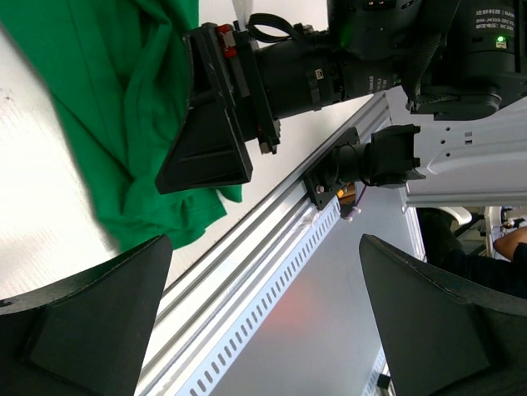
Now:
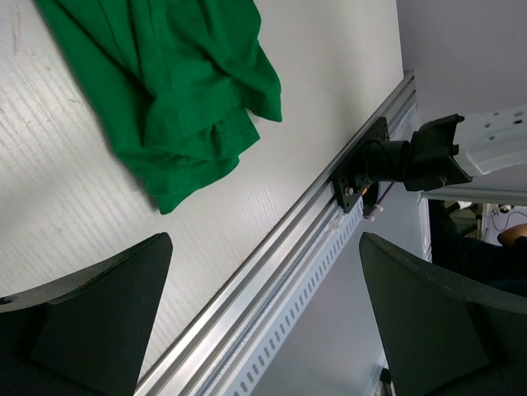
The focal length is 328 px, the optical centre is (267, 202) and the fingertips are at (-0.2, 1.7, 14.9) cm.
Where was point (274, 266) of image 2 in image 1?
[246, 251]
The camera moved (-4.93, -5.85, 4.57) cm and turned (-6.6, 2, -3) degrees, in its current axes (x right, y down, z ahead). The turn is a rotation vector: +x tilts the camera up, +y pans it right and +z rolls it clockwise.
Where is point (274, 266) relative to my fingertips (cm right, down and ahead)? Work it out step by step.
Same point in image 1: (246, 251)
Lens distortion: small
Without the rotation = (246, 251) rotated by (6.6, -2, 3) degrees = (233, 212)
Disparity in y = 212 - 266 = -54 px
Pixels from centre = 212 - 202 = 10 px
Depth = (focal length × move down - pixels from centre × move ahead) / disparity = (328 × (-5.85) - 10 × 4.57) / (-54) = (-1918.8 - 45.7) / (-54) = -1964.5 / (-54) = 36.4 cm
Right of the camera = (x - centre x) × depth / focal length = (274 - 267) × 36.4 / 328 = 0.8 cm
Down from the camera = (y - centre y) × depth / focal length = (266 - 202) × 36.4 / 328 = 7.1 cm
Offset = (right, down, depth) - fingertips = (0.8, 7.1, 36.4) - (-0.2, 1.7, 14.9) = (1.0, 5.4, 21.5) cm
Between the fingers? no
